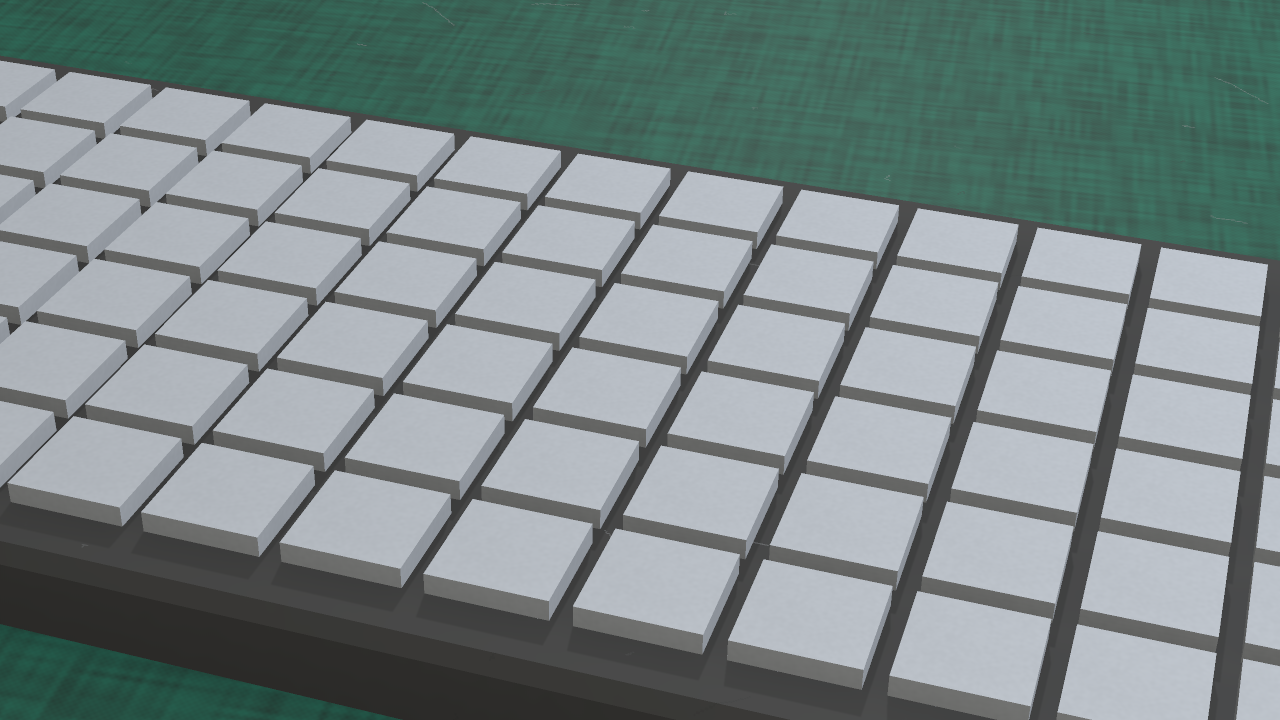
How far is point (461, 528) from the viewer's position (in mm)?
258

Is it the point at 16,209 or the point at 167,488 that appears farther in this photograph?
the point at 16,209

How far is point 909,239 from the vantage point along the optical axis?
1.055 feet

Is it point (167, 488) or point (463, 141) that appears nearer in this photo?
point (167, 488)

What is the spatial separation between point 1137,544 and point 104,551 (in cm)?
12.8

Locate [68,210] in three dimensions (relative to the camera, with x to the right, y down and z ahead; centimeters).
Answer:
(-8.9, -2.3, 32.5)

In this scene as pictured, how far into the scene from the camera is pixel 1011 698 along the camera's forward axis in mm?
233

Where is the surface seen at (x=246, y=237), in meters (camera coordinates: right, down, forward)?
(-0.061, -0.019, 0.325)

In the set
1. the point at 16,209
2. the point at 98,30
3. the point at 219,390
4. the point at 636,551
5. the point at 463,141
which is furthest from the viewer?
the point at 98,30

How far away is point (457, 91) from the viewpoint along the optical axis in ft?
1.323

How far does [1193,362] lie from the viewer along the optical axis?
0.961 ft

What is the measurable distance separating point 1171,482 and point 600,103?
165mm

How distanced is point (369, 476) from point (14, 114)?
0.420 ft

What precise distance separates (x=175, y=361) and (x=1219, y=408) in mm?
143

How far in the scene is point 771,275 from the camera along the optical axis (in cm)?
31.2

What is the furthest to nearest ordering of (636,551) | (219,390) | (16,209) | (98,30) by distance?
(98,30)
(16,209)
(219,390)
(636,551)

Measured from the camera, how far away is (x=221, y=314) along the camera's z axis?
0.984ft

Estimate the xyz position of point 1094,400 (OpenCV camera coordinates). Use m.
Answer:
(0.062, 0.006, 0.284)

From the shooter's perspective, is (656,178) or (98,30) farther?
(98,30)

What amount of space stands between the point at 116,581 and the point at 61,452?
0.080 feet

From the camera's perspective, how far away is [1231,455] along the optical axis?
0.274m

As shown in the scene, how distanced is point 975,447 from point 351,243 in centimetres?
10.3

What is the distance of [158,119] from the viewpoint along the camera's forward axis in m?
0.353
